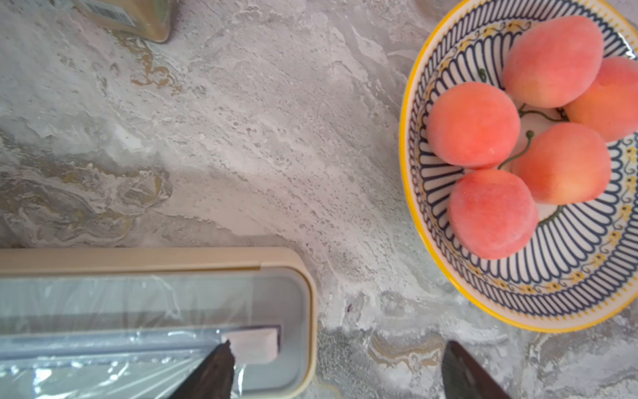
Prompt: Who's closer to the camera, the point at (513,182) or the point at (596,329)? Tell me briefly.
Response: Should be the point at (513,182).

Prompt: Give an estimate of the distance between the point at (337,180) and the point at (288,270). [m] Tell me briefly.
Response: 0.082 m

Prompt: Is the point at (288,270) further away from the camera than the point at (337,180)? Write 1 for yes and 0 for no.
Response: 0

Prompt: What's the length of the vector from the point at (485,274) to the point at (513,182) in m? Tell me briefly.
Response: Around 0.067 m.

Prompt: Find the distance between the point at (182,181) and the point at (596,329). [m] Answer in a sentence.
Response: I'd say 0.320 m.

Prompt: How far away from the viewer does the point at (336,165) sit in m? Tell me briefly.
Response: Maybe 0.186 m.

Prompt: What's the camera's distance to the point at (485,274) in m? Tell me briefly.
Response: Around 0.183 m.

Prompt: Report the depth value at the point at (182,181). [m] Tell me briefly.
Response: Approximately 0.173 m.

